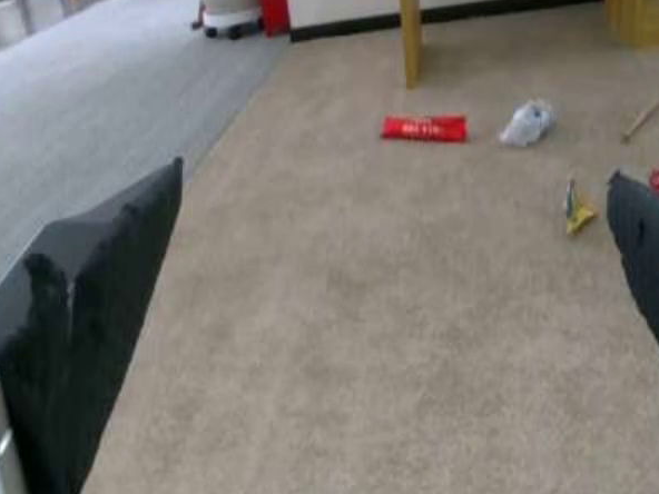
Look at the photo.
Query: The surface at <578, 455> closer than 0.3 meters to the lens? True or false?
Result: false
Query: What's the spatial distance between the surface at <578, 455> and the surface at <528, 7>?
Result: about 1.72 meters
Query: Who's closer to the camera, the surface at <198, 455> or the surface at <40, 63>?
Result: the surface at <198, 455>
